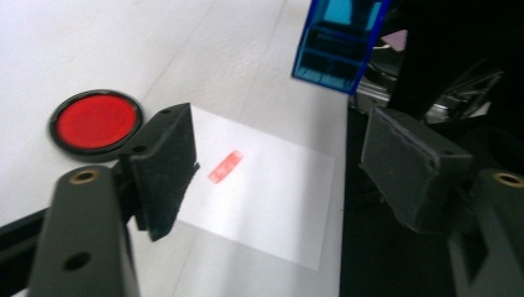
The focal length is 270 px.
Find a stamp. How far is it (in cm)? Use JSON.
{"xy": [336, 42], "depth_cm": 11.4}
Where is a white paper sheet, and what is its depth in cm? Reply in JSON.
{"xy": [266, 191], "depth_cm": 22.2}
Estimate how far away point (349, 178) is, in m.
0.266
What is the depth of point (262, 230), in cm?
20.2
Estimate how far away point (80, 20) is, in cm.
29.9
